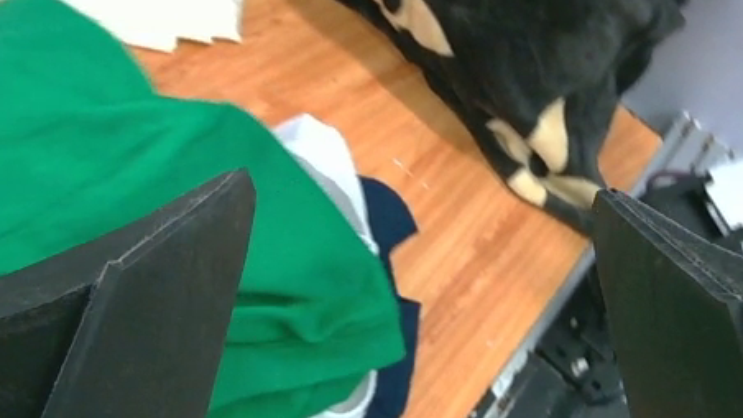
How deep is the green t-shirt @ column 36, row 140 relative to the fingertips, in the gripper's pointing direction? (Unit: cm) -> 2.9cm
